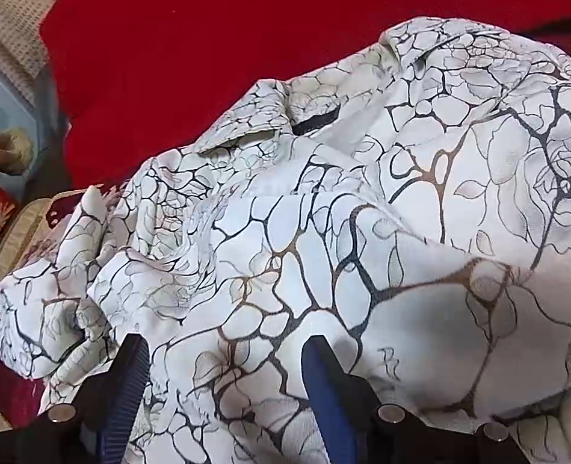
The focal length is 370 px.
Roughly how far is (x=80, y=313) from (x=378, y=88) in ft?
0.932

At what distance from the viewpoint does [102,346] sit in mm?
231

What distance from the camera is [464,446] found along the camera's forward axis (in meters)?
0.069

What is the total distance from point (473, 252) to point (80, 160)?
84.0 centimetres

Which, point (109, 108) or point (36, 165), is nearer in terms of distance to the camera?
point (109, 108)

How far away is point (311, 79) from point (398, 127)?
0.674 feet

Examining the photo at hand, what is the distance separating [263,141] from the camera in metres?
0.302

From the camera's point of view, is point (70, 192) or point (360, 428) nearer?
point (360, 428)

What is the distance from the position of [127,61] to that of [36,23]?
2.324 ft

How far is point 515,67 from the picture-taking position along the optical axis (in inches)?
6.25

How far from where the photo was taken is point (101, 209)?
282 mm

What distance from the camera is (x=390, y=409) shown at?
80 millimetres

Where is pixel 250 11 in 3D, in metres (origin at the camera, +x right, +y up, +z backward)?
(-0.037, 0.317, -0.463)

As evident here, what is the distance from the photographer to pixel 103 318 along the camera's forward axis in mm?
231

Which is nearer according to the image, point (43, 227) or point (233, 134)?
point (233, 134)

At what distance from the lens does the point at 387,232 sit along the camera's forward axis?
12.5cm

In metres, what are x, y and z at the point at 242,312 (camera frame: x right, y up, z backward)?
(-0.019, -0.036, -0.161)
